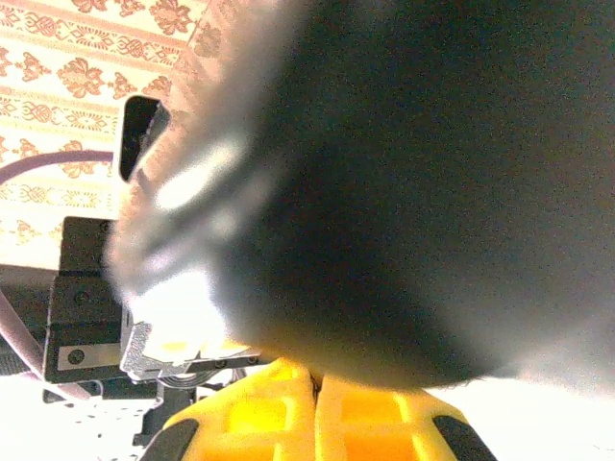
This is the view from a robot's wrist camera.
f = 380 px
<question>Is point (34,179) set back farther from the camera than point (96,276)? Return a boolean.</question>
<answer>True</answer>
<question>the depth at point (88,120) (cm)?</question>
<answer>Around 66.4 cm.</answer>
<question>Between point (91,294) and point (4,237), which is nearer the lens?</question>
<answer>Point (91,294).</answer>
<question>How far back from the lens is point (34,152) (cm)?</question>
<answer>Around 64.4 cm.</answer>
